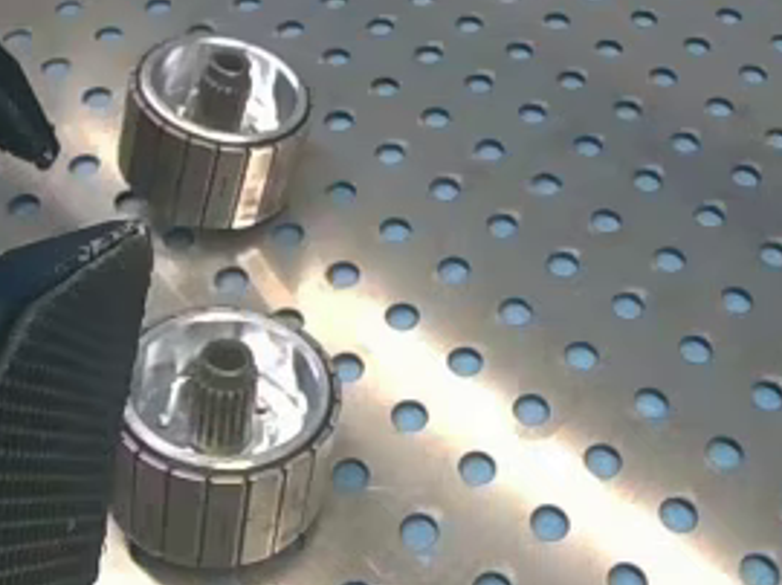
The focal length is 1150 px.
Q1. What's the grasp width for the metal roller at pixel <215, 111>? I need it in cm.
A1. 3.6

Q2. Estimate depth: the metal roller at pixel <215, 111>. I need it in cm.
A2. 23.9

